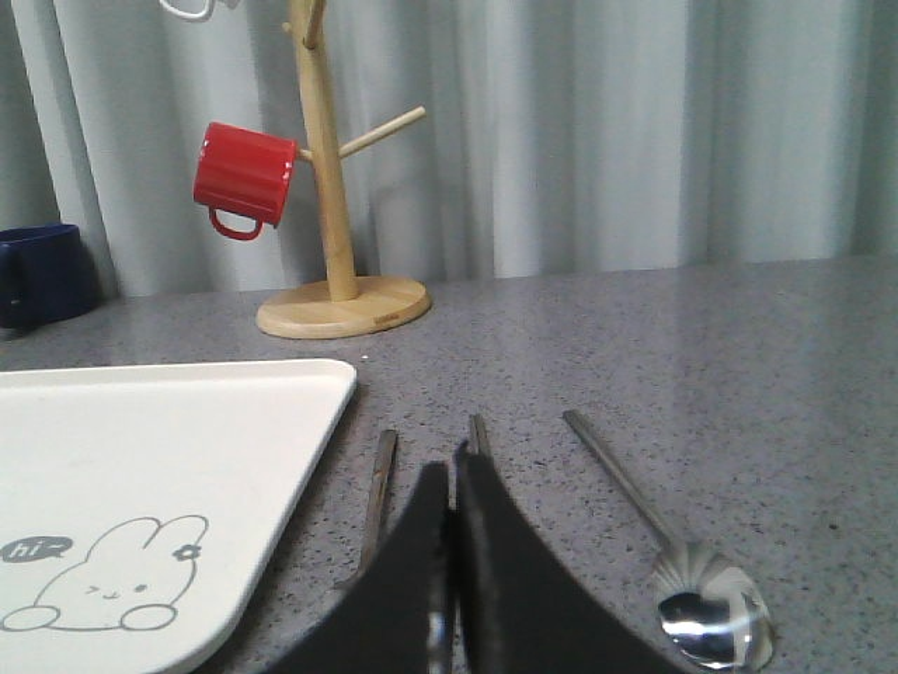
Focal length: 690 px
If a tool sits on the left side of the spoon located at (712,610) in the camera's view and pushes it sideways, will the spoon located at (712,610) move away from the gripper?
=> yes
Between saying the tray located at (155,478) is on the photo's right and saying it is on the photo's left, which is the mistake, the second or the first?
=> the first
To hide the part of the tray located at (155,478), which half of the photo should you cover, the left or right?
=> left
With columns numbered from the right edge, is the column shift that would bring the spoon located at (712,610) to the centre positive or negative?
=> positive
